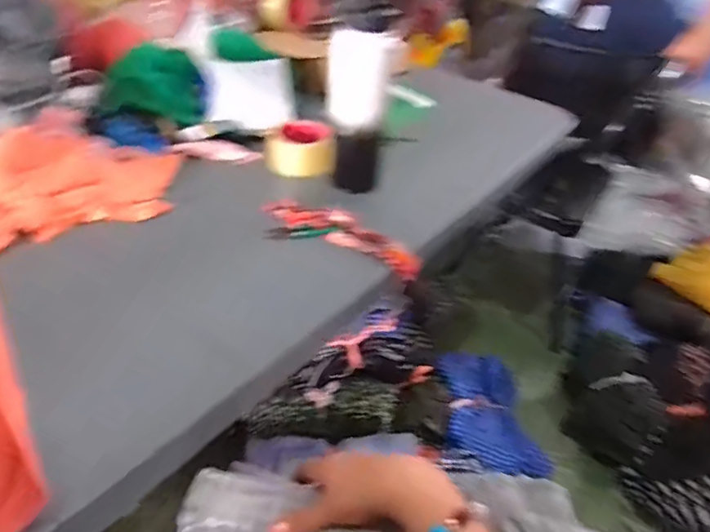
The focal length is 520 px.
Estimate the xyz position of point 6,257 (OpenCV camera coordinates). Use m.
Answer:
(-0.398, -0.010, 0.582)

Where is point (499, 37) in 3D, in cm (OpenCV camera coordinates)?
(67.4, -106.9, 241.4)

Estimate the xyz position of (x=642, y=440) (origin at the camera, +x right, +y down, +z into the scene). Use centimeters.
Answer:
(68.6, 41.6, 123.7)

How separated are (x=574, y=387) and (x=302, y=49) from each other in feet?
3.689

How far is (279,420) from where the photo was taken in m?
1.155

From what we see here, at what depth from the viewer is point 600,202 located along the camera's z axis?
155.9cm

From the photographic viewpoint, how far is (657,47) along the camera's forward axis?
4.996 feet

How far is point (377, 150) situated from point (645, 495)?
0.982 meters

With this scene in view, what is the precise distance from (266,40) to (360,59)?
58.3 cm

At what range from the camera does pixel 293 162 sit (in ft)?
2.587

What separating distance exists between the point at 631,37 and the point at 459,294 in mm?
916

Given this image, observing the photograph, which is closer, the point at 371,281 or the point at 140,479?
the point at 140,479

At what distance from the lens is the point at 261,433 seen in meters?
1.147

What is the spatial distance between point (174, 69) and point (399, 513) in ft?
2.508

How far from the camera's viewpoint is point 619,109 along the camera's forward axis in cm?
148.6

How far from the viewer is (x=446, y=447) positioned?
1.097 meters

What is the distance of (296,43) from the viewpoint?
1.176 meters

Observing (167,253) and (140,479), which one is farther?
(167,253)

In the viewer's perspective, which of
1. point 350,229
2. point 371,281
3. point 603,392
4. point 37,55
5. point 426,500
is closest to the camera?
point 426,500

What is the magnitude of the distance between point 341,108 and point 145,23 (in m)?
0.703

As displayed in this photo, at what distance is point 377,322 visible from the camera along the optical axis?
1.255 metres

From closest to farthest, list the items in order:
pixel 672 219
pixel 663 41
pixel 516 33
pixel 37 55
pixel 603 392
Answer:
pixel 37 55, pixel 603 392, pixel 663 41, pixel 672 219, pixel 516 33

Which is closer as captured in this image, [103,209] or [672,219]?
[103,209]
